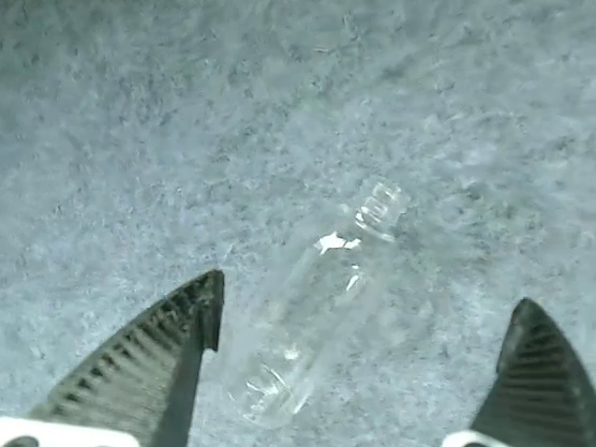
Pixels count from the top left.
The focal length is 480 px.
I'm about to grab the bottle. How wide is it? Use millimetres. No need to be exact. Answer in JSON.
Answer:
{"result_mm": 35}
